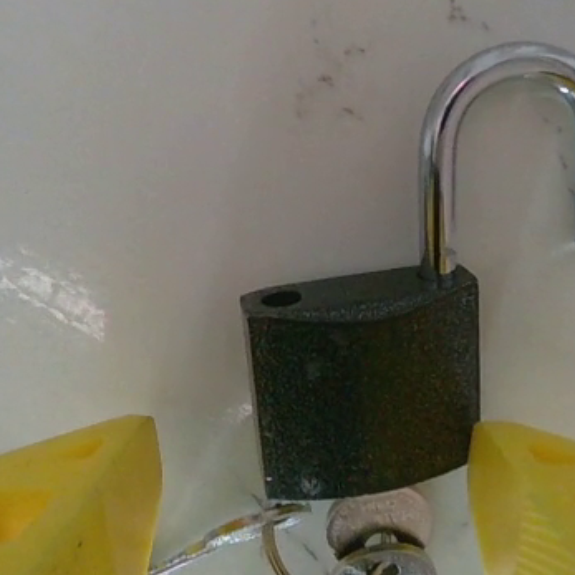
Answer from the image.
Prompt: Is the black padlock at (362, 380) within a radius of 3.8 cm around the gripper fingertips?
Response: yes

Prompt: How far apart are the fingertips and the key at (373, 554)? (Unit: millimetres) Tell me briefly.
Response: The gap between the jaw tips and the key at (373, 554) is about 23 mm.

